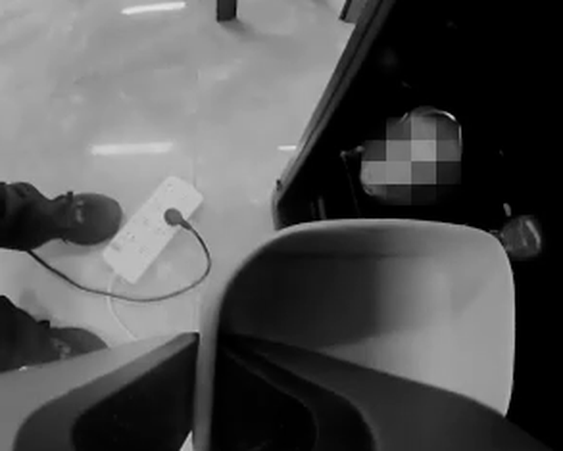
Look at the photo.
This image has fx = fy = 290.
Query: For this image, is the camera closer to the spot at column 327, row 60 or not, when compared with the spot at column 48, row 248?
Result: No.
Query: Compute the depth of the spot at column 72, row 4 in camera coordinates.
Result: I'd say 0.648 m.
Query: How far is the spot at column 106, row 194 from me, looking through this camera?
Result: I'd say 0.544 m.
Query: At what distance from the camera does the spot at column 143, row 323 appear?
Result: I'd say 0.508 m.
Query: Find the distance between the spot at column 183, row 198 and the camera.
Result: Around 0.568 m.
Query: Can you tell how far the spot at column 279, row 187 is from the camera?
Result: Somewhere near 0.520 m.
